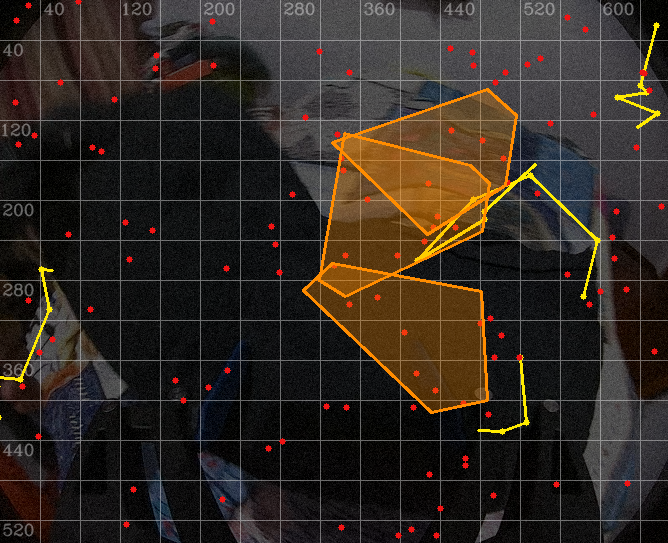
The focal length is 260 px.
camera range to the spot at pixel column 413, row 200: 264 mm
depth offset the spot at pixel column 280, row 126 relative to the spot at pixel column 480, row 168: 180 mm
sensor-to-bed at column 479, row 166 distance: 273 mm
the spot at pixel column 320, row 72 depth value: 1073 mm
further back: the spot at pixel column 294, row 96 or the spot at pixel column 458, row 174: the spot at pixel column 294, row 96
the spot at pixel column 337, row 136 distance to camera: 391 mm
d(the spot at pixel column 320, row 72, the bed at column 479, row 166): 1269 mm
